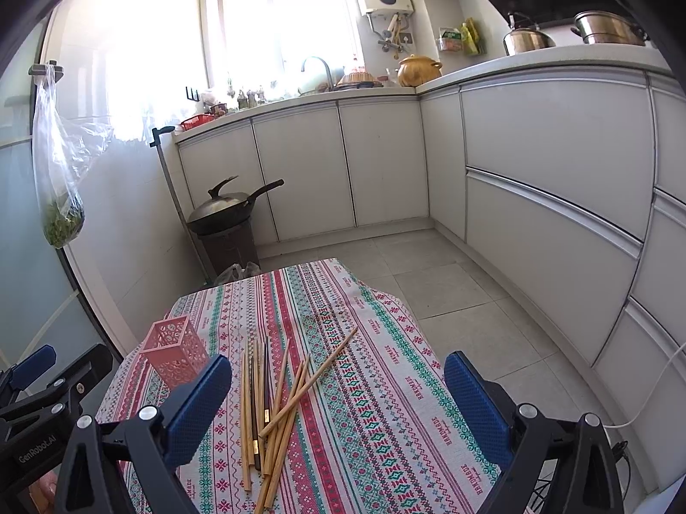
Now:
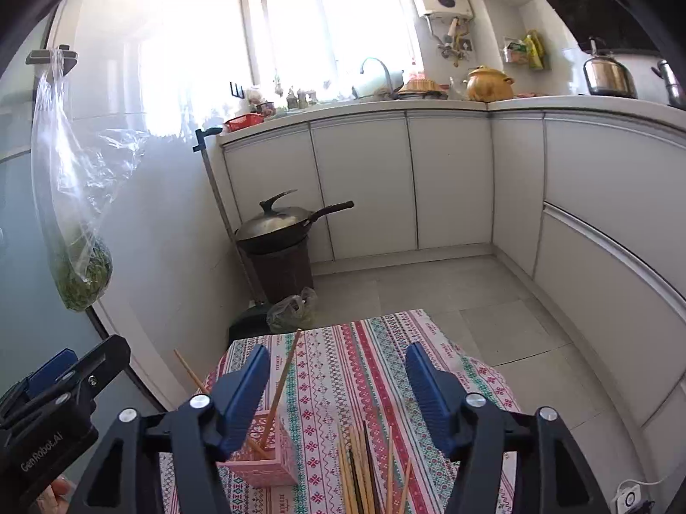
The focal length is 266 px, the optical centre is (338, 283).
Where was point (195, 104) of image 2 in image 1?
[155, 108]
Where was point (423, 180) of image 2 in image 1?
[356, 161]
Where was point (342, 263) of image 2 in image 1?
[286, 244]
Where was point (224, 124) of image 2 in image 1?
[179, 125]
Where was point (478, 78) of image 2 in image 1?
[407, 65]
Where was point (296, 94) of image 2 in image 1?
[246, 95]
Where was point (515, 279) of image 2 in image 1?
[452, 247]
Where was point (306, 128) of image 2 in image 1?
[249, 123]
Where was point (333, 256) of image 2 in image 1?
[277, 238]
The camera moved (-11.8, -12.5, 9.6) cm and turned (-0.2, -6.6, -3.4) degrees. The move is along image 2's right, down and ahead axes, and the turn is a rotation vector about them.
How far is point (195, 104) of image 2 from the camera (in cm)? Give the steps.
In image 1: (155, 108)
Lens distortion: too large to triangulate
Depth ~ 75.6 cm
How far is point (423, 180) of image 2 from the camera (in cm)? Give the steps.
In image 1: (356, 161)
Lens distortion: too large to triangulate
Depth ~ 105.7 cm
